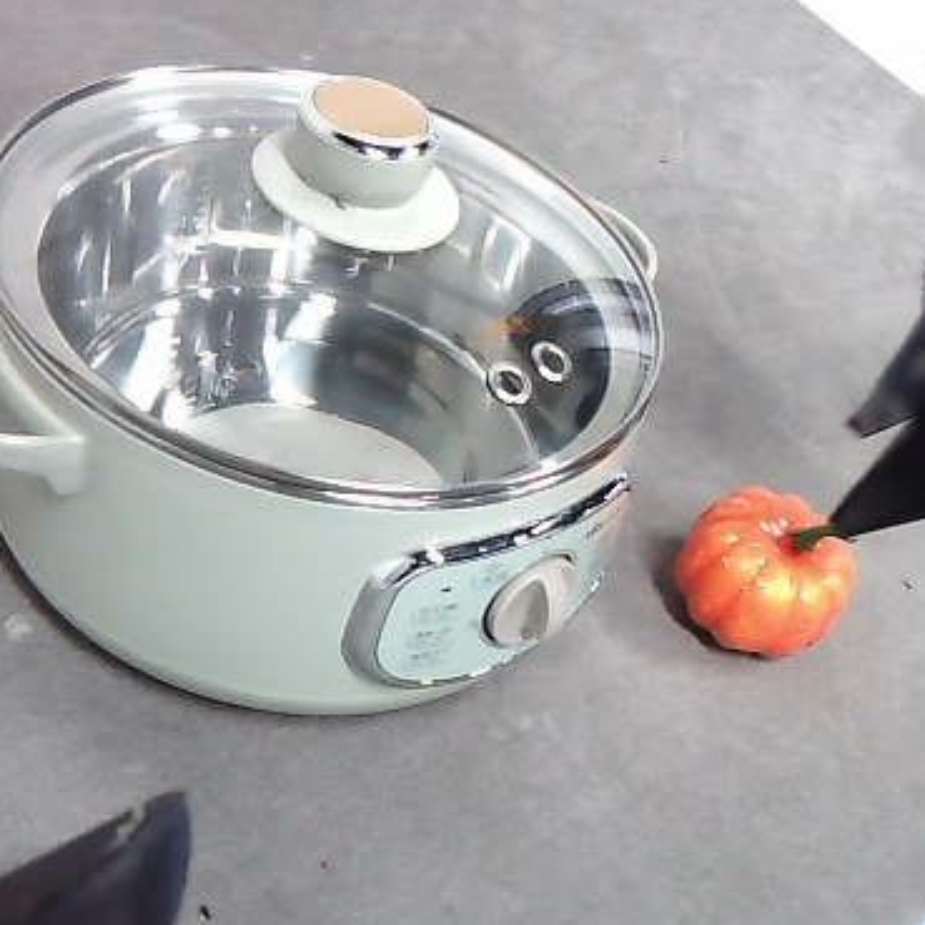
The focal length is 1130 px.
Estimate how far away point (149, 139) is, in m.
0.436
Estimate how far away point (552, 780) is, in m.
0.463
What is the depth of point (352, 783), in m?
0.437
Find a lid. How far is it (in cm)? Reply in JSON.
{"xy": [349, 339], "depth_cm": 51.5}
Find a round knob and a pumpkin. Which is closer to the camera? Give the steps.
Round knob: pixel (535, 602), depth ≈ 39.8 cm
Pumpkin: pixel (763, 565), depth ≈ 50.8 cm
Compare the depths: 39.8 < 50.8
Closer to the camera: round knob
